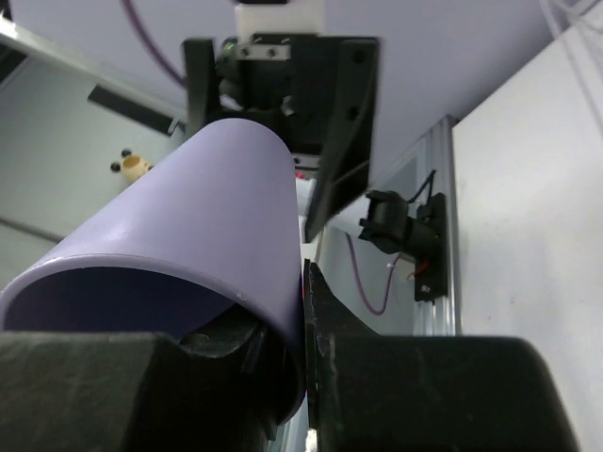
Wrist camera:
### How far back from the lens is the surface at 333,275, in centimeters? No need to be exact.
Roughly 101 centimeters.

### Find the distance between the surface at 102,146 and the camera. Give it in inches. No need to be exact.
Roughly 106 inches.

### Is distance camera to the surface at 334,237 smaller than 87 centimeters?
No.

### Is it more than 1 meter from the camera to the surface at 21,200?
Yes.

